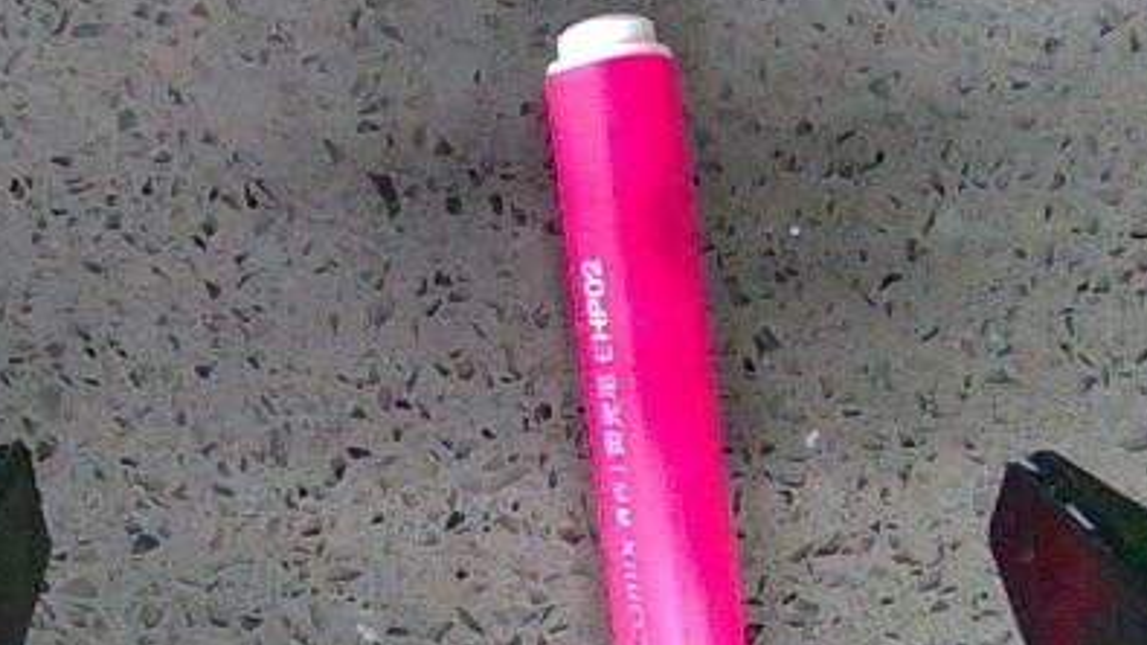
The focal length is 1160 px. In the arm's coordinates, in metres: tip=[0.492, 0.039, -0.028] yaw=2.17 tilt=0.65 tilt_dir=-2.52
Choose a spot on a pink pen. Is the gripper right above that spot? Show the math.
Pink pen: at (654, 472)
Where the gripper would land: (472, 452)
Error right in the image ≈ 0.020 m
Error up in the image ≈ -0.001 m
Image right, in the arm's axes = (cos(yaw), sin(yaw)) = (cos(2.17), sin(2.17)) = (-0.564, 0.826)
Image up, in the arm's axes = (-sin(yaw), cos(yaw)) = (-0.826, -0.564)
Move = error right · image right + error up · image up = 0.020 · (-0.564, 0.826) + (-0.001) · (-0.826, -0.564) = (-0.010, 0.017) m
New position = tip + move = (0.492, 0.039) + (-0.010, 0.017) = (0.482, 0.056) m
Length of the move = √((-0.010)² + 0.017²) = 0.01972 m
Lined up (within 0.02 m)? 0.01972 < 0.02, so yes
